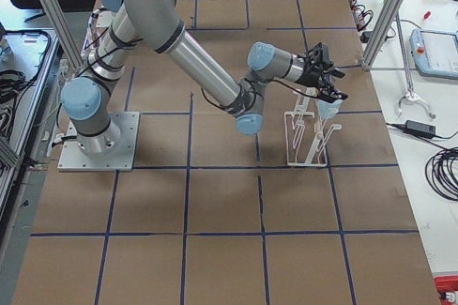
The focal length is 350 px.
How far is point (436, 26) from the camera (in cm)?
164.6
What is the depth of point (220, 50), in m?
1.466
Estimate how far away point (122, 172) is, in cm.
117.9
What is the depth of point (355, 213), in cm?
108.9
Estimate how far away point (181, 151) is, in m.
1.217
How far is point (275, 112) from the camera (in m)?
1.299
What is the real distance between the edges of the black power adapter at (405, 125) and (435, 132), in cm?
11.2
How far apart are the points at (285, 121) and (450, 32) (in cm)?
98.8
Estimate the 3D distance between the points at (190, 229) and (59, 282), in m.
0.404
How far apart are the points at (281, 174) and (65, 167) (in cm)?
73.2
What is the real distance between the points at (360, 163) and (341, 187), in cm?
12.1
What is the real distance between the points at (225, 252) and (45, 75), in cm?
199.6
